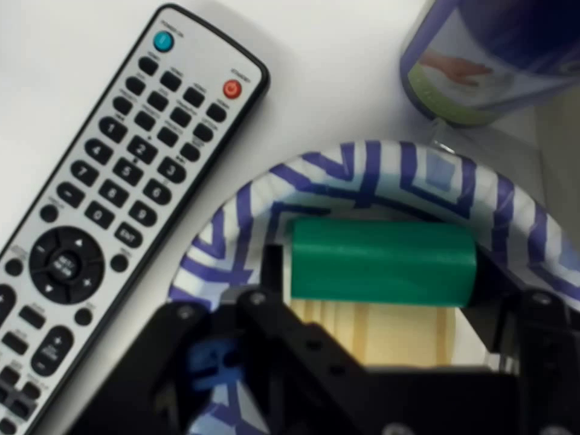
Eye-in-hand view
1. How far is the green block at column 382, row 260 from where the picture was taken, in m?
0.15 meters
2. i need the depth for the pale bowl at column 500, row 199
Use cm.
14 centimeters
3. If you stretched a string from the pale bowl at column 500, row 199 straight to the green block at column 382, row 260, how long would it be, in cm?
4 centimeters
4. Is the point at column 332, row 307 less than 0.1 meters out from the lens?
nope
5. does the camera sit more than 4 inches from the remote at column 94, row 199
yep
